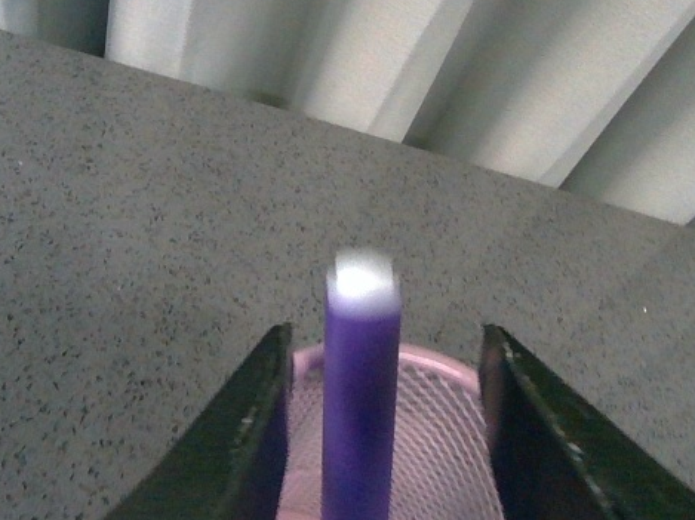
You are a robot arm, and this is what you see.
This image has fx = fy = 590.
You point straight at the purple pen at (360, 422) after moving 0.3cm to the left and 1.7cm down.
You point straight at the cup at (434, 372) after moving 1.5cm to the right and 2.4cm down.
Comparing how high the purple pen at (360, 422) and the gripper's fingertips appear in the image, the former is lower.
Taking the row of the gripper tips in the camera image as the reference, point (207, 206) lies above it.
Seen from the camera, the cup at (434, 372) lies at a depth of 13.0cm.
